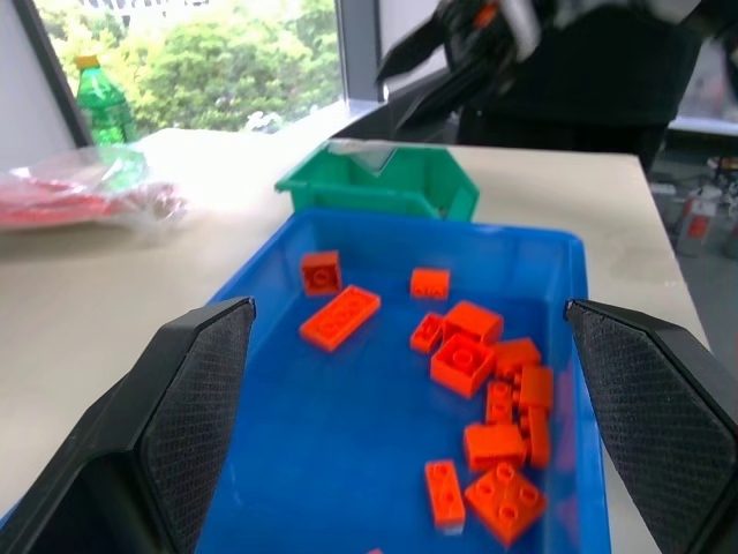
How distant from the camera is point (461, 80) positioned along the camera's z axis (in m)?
0.313

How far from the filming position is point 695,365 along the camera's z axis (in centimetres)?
6.6

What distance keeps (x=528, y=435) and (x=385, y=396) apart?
86 mm

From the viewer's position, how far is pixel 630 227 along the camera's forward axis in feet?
1.489

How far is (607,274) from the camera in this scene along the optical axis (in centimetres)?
38.3

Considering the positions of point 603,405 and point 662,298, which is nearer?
point 603,405

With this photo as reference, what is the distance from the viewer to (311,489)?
0.239 metres

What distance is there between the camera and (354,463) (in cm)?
25.0

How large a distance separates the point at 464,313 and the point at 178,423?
0.866 ft

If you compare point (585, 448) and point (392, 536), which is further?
point (392, 536)

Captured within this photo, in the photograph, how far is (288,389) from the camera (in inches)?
11.66

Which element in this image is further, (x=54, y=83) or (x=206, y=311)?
(x=54, y=83)

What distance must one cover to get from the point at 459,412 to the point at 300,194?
0.745ft

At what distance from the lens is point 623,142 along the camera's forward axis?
0.764 meters

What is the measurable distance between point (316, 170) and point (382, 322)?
0.626ft

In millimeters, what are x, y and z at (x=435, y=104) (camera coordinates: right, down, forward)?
(51, -132, 335)

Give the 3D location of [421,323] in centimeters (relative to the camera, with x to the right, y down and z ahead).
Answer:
(3.8, 2.9, 32.0)

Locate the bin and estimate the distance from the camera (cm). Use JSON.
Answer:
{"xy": [345, 427], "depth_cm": 26.9}
